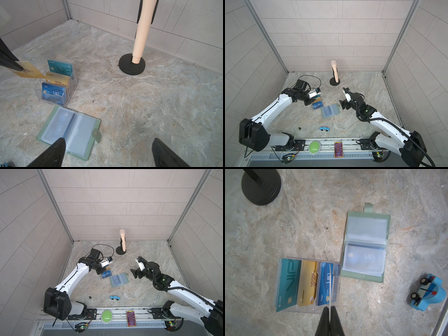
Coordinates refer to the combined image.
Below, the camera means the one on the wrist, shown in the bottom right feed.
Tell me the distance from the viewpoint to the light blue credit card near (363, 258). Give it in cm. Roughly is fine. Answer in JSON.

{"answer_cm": 23}

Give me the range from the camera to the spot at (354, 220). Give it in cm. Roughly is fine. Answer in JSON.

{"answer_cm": 25}

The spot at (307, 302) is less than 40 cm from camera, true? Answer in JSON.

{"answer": true}

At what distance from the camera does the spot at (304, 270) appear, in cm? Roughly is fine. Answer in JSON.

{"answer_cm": 18}

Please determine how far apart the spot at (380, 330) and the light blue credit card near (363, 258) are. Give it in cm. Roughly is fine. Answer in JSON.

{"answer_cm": 17}

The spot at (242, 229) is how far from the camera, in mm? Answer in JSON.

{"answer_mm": 260}

